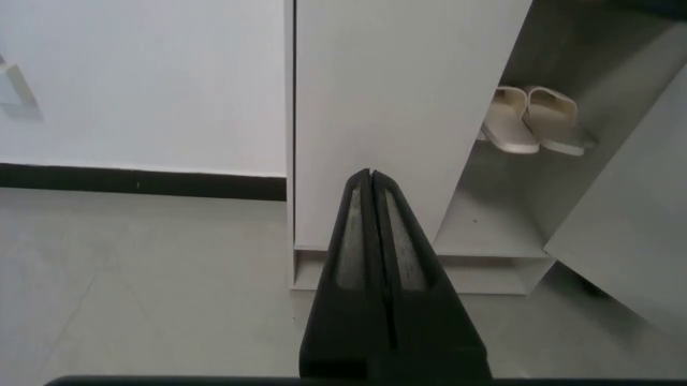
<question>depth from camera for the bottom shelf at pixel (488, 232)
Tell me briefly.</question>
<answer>The depth is 48.5 centimeters.</answer>
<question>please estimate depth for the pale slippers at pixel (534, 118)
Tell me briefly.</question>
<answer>Around 40.4 centimeters.</answer>
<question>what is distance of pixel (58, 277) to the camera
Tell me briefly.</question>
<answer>48.9 centimeters or so.</answer>
